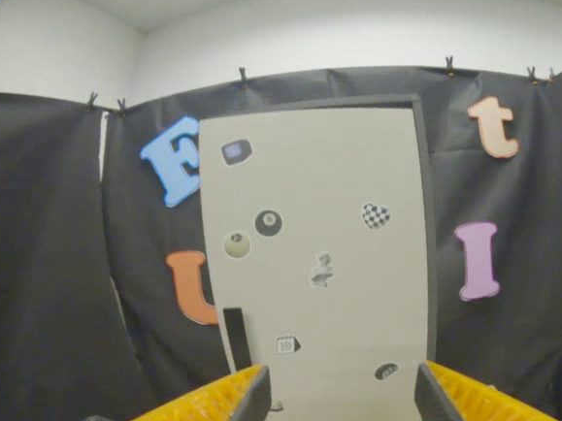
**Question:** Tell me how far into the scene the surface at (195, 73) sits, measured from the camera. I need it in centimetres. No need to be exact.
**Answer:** 136 centimetres.

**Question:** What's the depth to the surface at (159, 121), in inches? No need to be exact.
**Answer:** 49 inches.

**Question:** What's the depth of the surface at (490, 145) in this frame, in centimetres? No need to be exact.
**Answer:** 96 centimetres.

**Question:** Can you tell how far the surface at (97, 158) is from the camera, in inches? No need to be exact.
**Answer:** 47 inches.

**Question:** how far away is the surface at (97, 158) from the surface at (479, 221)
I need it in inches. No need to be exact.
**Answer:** 60 inches.

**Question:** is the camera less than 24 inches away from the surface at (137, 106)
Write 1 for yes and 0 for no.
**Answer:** 0

